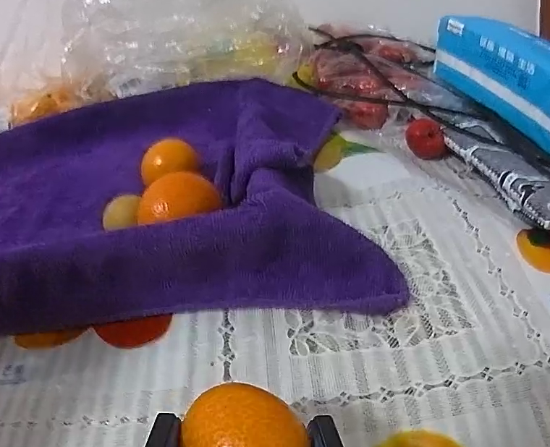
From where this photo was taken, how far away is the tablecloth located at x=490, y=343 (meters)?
Somewhere near 0.155 m.
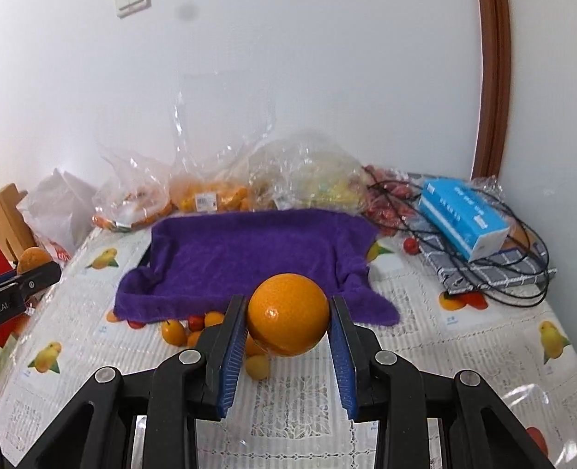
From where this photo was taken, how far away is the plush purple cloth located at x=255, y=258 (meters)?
Somewhere near 0.451 m.
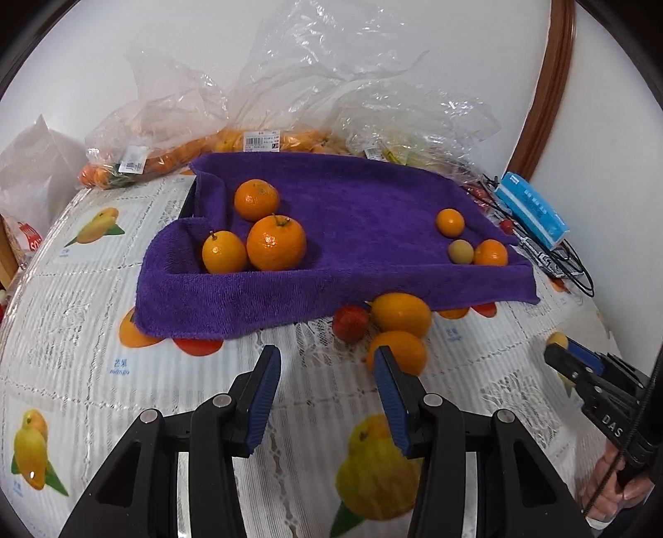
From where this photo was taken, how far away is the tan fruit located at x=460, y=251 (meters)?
Somewhere near 0.227 m.
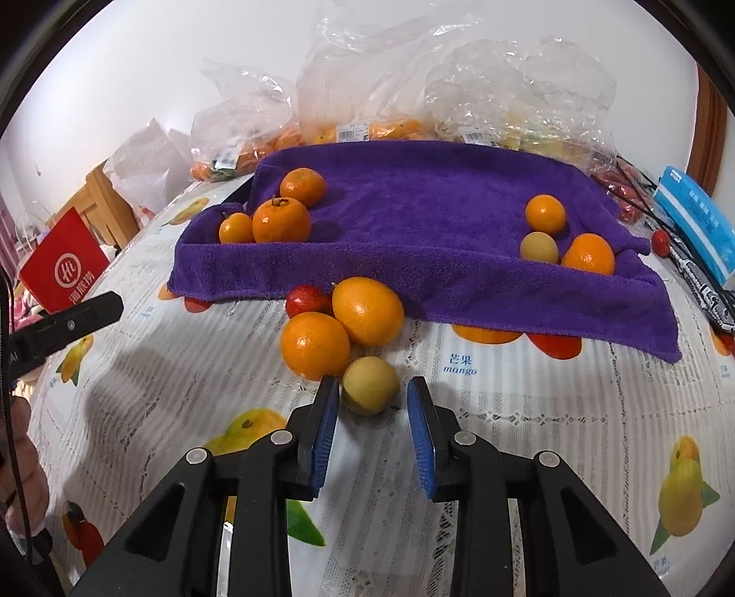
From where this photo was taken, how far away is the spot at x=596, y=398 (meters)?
Somewhere near 0.109 m.
